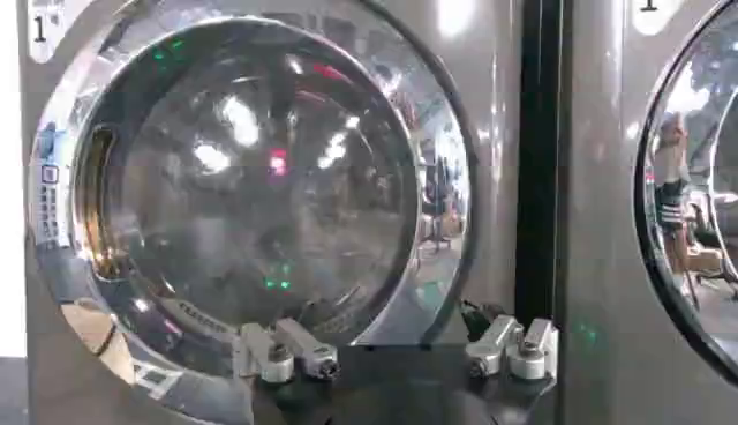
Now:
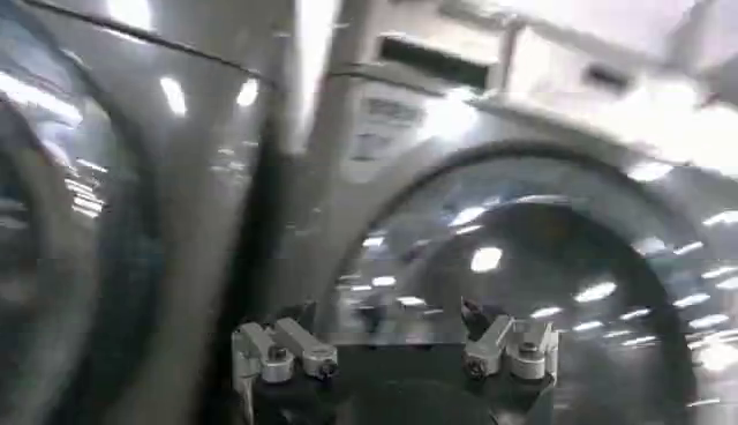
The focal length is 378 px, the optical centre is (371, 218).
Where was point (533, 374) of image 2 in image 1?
on the gripper
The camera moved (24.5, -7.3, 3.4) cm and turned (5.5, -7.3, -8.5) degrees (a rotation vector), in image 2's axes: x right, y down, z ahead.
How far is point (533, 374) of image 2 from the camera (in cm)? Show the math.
Same point in image 1: it moves with the camera, so can't triangulate
Estimated depth ~ 12.6 cm
